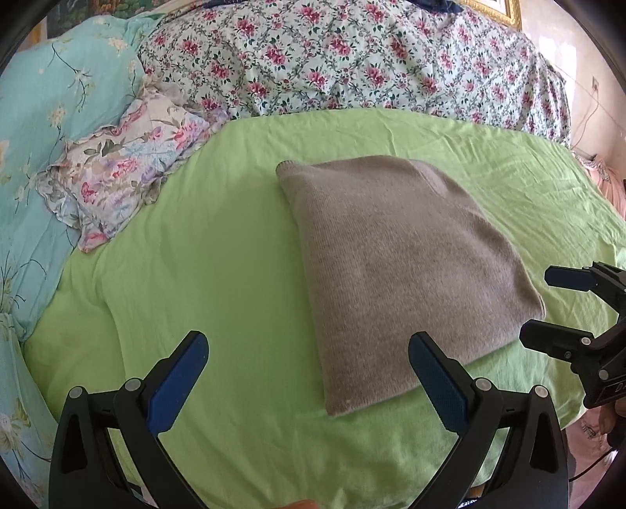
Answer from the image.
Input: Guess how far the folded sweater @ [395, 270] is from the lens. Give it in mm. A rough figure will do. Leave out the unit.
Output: 189
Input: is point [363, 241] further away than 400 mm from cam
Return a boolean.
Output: false
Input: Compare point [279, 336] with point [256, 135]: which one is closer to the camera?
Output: point [279, 336]
